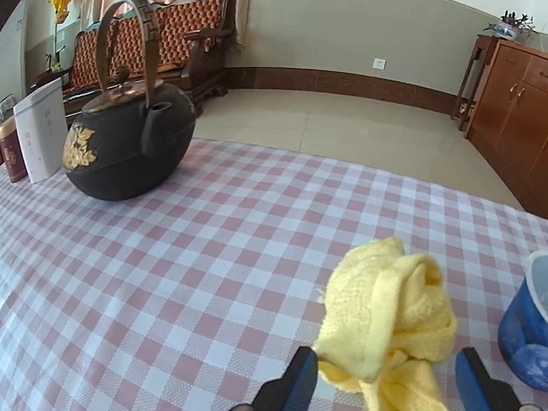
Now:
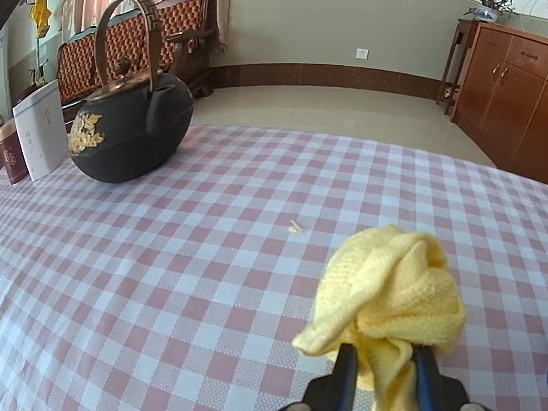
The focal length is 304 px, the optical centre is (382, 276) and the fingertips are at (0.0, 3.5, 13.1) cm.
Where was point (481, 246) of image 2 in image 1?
[490, 278]
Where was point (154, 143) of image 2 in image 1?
[150, 163]
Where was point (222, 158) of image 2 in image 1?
[223, 183]
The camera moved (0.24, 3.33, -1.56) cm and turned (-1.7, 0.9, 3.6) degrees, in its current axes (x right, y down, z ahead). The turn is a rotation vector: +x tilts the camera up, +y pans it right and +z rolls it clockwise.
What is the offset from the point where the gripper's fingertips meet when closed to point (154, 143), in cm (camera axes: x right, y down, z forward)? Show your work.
In image 1: (150, 163)
Lens distortion: too large to triangulate
Depth ≈ 19.9 cm
Right of the camera ≈ -20.7 cm
Down from the camera ≈ -12.1 cm
From the fingertips = (right, down, depth) - fingertips = (-20.7, -12.1, 19.9) - (0.0, 3.5, 13.1) = (-20.7, -15.6, 6.8) cm
Between the fingers? no
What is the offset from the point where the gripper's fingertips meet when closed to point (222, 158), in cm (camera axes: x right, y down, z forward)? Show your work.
In image 1: (223, 183)
Lens distortion: too large to triangulate
Depth ≈ 25.7 cm
Right of the camera ≈ -16.0 cm
Down from the camera ≈ -11.7 cm
From the fingertips = (right, down, depth) - fingertips = (-16.0, -11.7, 25.7) - (0.0, 3.5, 13.1) = (-16.0, -15.2, 12.6) cm
Between the fingers? no
